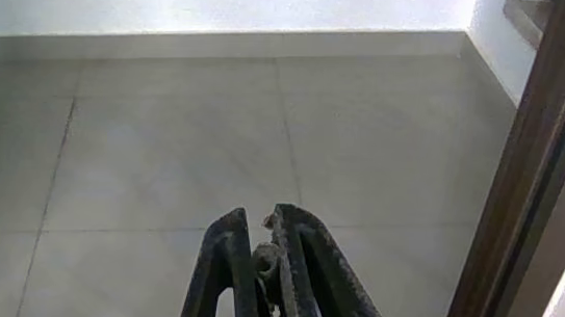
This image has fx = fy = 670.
The camera sees the dark jamb at 539,183 at a depth of 0.66 m.
The camera sees the spot at pixel 147,119 at a depth of 1.63 m.
The camera sees the spot at pixel 90,290 at a depth of 1.23 m.
The camera sees the spot at pixel 384,98 at a depth of 1.73 m.
The camera sees the spot at pixel 77,229 at a depth of 1.35 m.
The camera sees the spot at pixel 471,188 at a depth of 1.48 m.
Straight-line distance, the spot at pixel 545,133 to the dark jamb at 539,183: 0.05 m.
